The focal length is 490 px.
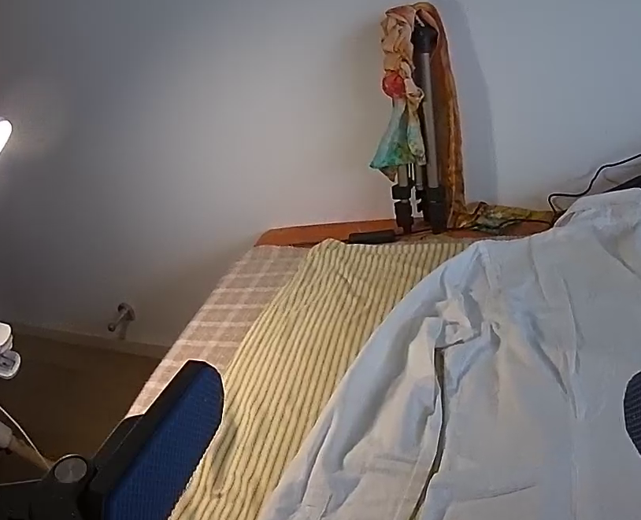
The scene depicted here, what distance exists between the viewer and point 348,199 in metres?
0.794

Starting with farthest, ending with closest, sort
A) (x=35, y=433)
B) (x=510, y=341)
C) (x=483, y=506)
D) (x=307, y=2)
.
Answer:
(x=35, y=433) → (x=307, y=2) → (x=510, y=341) → (x=483, y=506)

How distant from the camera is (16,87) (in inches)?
35.61

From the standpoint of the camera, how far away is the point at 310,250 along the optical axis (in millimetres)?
747

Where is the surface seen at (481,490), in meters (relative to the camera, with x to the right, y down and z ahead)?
(0.118, 0.184, 0.335)

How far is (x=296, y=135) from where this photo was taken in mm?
766

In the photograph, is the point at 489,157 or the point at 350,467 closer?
the point at 350,467

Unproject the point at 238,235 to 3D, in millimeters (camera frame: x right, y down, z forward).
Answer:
(-155, -44, 902)

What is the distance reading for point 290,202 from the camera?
83.0 cm

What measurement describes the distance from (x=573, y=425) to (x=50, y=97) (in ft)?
3.526

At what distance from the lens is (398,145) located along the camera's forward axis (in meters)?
0.668

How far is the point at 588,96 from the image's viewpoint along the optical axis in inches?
23.53

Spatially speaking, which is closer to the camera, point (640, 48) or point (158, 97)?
point (640, 48)

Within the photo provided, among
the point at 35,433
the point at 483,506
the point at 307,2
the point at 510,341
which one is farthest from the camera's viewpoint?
the point at 35,433

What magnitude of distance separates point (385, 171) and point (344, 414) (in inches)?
15.44

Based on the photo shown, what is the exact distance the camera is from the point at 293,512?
357 millimetres

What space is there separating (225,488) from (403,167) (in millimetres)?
491

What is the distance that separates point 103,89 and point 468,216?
71.7 centimetres

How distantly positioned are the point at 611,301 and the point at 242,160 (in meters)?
0.616

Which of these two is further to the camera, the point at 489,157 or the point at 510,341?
the point at 489,157

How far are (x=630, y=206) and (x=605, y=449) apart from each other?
375mm

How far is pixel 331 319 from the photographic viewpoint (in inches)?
23.34

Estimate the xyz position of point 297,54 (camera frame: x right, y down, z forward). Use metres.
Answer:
(-0.045, -0.312, 0.698)
